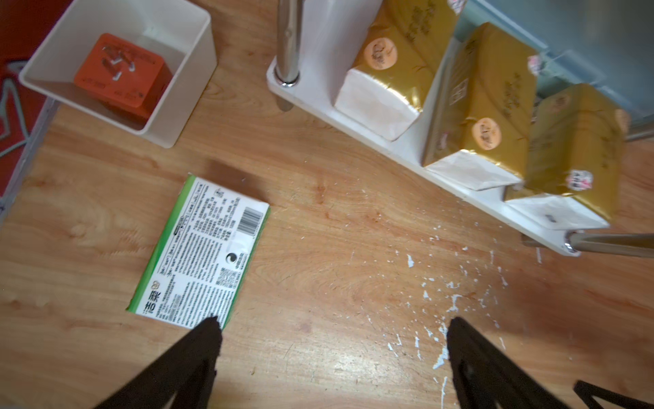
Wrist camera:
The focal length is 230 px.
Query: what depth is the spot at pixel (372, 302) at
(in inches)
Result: 12.7in
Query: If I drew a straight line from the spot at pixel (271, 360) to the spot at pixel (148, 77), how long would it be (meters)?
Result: 0.325m
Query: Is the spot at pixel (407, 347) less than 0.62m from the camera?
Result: yes
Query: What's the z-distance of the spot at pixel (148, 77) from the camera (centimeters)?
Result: 22.9cm
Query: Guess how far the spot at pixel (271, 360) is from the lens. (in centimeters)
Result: 28.4cm
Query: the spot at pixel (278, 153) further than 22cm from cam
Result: yes
